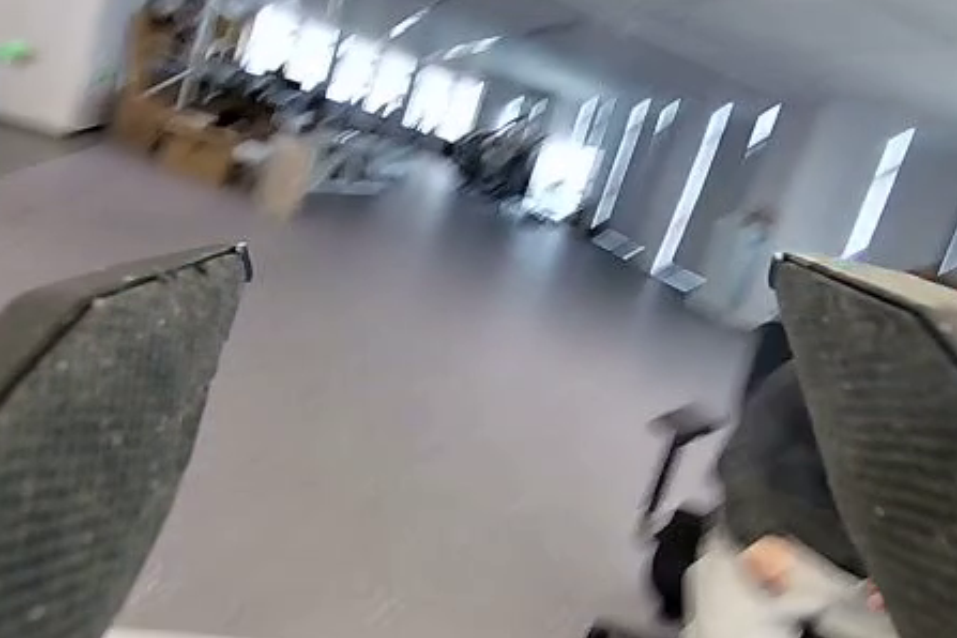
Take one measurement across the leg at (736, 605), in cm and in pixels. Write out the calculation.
True span: about 19.6 cm
Endpoints: (686, 600), (805, 613)
Apparent span = sqrt((805 - 686)^2 + (613 - 600)^2) = 120 px
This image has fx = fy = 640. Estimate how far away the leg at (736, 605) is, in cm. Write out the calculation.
Depth = focal length * true span / apparent span = 640 * 19.6 / 120 = 104.5 cm
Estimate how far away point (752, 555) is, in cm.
113.8
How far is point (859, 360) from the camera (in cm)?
7.4
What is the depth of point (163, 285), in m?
0.078
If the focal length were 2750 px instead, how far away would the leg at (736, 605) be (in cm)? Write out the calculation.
Depth = focal length * true span / apparent span = 2750 * 19.6 / 120 = 449.2 cm
